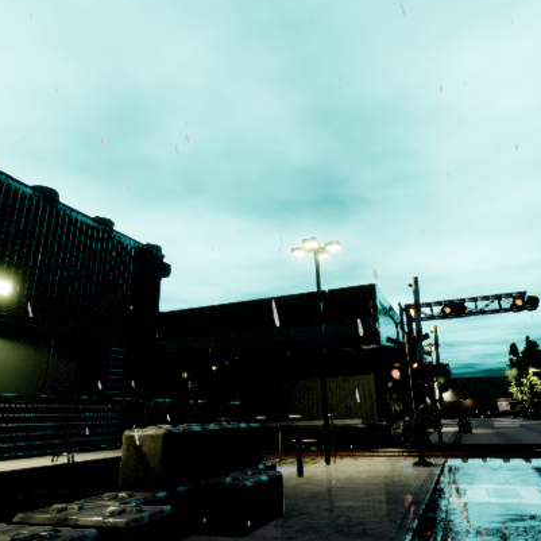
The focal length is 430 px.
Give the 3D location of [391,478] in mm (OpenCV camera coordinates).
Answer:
(3939, 6666, 13744)

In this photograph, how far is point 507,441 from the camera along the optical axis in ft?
99.7

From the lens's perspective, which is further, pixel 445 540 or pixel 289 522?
pixel 289 522

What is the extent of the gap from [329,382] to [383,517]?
57.2ft

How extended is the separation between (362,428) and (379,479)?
1115cm

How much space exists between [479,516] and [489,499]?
80.2 inches

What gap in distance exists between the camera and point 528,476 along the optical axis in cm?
1448

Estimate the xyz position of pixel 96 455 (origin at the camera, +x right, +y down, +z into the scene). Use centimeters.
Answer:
(-326, 351, 848)

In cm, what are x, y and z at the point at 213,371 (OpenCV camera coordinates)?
(-427, 791, 3415)

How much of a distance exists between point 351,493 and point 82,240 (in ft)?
30.6

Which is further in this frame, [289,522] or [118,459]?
[289,522]

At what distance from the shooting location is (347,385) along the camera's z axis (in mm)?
25462

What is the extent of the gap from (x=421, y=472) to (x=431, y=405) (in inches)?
2254

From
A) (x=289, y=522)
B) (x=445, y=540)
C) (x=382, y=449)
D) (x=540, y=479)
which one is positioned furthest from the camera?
(x=382, y=449)

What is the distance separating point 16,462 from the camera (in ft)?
25.1

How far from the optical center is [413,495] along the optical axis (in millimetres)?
10684

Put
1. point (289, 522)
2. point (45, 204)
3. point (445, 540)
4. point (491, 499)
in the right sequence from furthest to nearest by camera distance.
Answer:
point (491, 499), point (45, 204), point (289, 522), point (445, 540)

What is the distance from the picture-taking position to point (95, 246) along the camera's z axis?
10.6m

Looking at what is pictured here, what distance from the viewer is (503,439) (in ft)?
109

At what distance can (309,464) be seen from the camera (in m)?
20.1

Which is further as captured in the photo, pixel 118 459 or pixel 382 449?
pixel 382 449

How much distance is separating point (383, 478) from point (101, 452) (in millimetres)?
8988

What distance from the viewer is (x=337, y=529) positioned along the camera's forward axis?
7887mm
